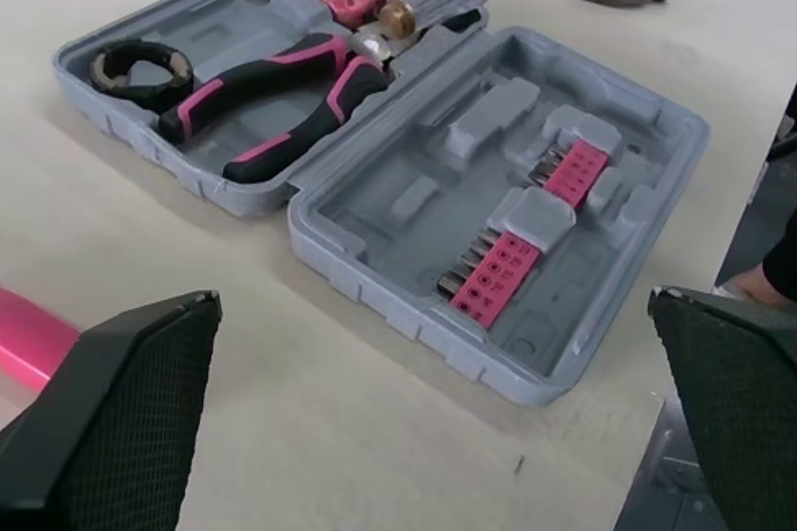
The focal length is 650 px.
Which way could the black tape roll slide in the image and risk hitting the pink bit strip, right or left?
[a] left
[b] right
[b] right
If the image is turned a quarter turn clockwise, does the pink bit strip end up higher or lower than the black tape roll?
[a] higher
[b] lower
[b] lower
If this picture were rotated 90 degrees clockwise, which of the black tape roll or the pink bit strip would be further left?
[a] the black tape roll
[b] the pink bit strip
[b] the pink bit strip
